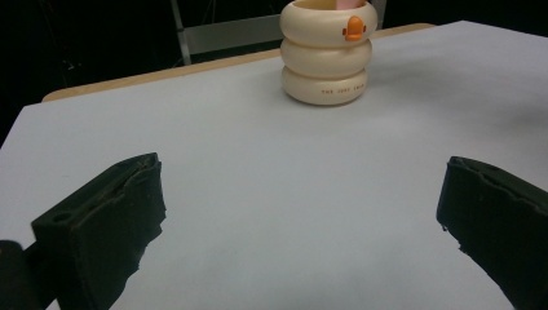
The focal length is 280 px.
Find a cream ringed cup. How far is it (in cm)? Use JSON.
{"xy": [328, 54], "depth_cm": 28.1}
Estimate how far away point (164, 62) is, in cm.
161.2
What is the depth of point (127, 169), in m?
0.076
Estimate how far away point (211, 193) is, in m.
0.218
